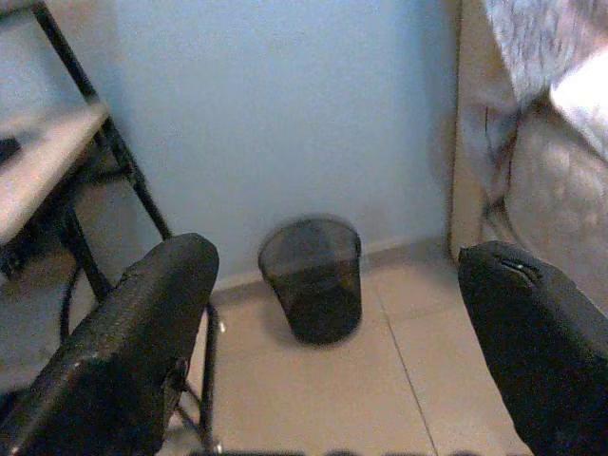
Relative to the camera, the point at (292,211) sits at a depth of 102.9 cm.
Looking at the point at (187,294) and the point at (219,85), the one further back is the point at (219,85).
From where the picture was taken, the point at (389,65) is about 84.6 cm away.
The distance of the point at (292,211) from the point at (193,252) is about 94.1 cm.
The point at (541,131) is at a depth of 65.0 cm.
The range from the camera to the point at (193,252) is 8.9 cm.
